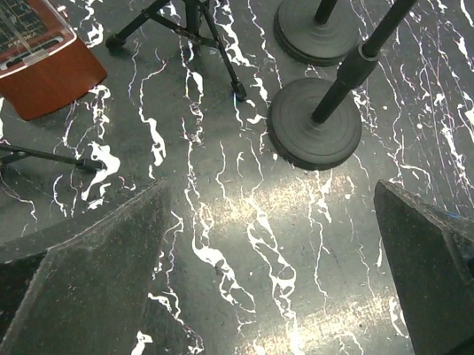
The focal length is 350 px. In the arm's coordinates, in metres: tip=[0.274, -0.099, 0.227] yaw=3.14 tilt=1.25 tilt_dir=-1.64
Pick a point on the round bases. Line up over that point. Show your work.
Round bases: pixel (314, 122)
Where the gripper would land: (230, 239)
Gap right in the image ≈ 0.086 m
Gap up in the image ≈ 0.126 m
Image right, in the arm's axes = (cos(yaw), sin(yaw)) = (cos(3.14), sin(3.14)) = (-1.000, 0.002)
Image up, in the arm's axes = (-sin(yaw), cos(yaw)) = (-0.002, -1.000)
Move = gap right × image right + gap up × image up = 0.086 × (-1.000, 0.002) + 0.126 × (-0.002, -1.000) = (-0.086, -0.126) m
Target = tip + move = (0.274, -0.099) + (-0.086, -0.126) = (0.188, -0.225) m
Distance to move = √((-0.086)² + (-0.126)²) = 0.153 m
Lined up before moving (within 0.02 m)? 0.153 ≥ 0.02, so no
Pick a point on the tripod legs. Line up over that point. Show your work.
Tripod legs: pixel (190, 11)
Where the gripper would land: (230, 239)
Gap right in the image ≈ -0.056 m
Gap up in the image ≈ 0.217 m
Image right, in the arm's axes = (cos(yaw), sin(yaw)) = (cos(3.14), sin(3.14)) = (-1.000, 0.002)
Image up, in the arm's axes = (-sin(yaw), cos(yaw)) = (-0.002, -1.000)
Move = gap right × image right + gap up × image up = -0.056 × (-1.000, 0.002) + 0.217 × (-0.002, -1.000) = (0.056, -0.217) m
Target = tip + move = (0.274, -0.099) + (0.056, -0.217) = (0.330, -0.316) m
Distance to move = √(0.056² + (-0.217)²) = 0.224 m
Lined up before moving (within 0.02 m)? 0.224 ≥ 0.02, so no
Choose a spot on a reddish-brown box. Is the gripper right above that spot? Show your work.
Reddish-brown box: pixel (40, 54)
Where the gripper would land: (230, 239)
Gap right in the image ≈ -0.178 m
Gap up in the image ≈ 0.145 m
Image right, in the arm's axes = (cos(yaw), sin(yaw)) = (cos(3.14), sin(3.14)) = (-1.000, 0.002)
Image up, in the arm's axes = (-sin(yaw), cos(yaw)) = (-0.002, -1.000)
Move = gap right × image right + gap up × image up = -0.178 × (-1.000, 0.002) + 0.145 × (-0.002, -1.000) = (0.178, -0.145) m
Target = tip + move = (0.274, -0.099) + (0.178, -0.145) = (0.452, -0.244) m
Distance to move = √(0.178² + (-0.145)²) = 0.230 m
Lined up (within 0.02 m)? 0.230 ≥ 0.02, so no
